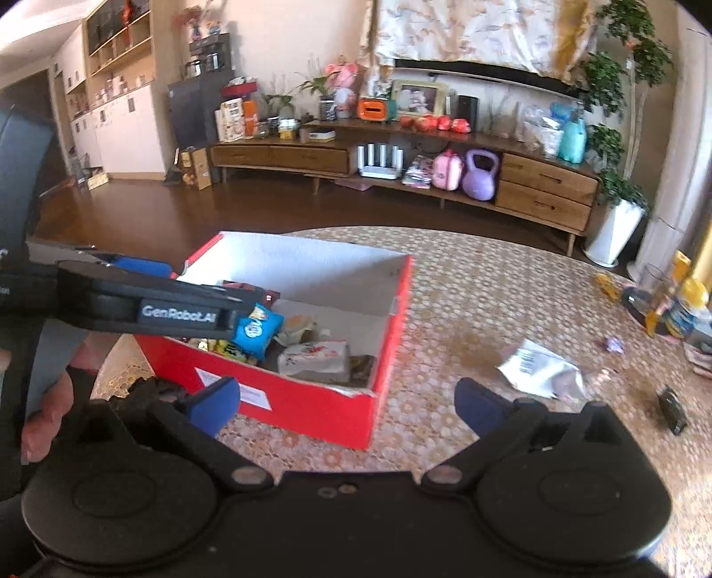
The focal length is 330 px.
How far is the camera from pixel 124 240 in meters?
1.821

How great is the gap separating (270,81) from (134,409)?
8.523ft

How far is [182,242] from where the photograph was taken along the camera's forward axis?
1.723m

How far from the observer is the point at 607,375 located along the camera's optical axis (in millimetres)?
342

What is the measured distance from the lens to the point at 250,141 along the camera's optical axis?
2.026 meters

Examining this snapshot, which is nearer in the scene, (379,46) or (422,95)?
(379,46)

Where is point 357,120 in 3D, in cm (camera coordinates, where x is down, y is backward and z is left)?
(-107.7, -174.9, -4.8)

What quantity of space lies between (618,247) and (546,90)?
35.86 inches

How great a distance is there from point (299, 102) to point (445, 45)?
43.49 inches

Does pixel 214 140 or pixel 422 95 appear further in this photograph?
pixel 214 140

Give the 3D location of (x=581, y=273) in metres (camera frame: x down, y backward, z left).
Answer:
(-0.060, -0.543, -0.466)

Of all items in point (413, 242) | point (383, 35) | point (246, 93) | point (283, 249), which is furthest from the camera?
point (246, 93)

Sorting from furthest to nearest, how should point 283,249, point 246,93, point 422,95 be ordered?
point 246,93, point 422,95, point 283,249

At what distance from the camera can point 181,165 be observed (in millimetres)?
2272

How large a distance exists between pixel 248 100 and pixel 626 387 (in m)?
2.673

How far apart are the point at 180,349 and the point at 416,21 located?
6.443 ft

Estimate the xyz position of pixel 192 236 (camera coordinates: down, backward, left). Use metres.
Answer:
(-0.388, -1.762, 0.914)

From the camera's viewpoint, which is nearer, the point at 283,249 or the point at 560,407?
the point at 560,407

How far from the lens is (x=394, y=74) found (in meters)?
1.649

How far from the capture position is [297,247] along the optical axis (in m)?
0.437

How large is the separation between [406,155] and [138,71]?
3026mm

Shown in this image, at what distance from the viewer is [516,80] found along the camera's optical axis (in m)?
1.279

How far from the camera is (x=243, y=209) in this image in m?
1.969
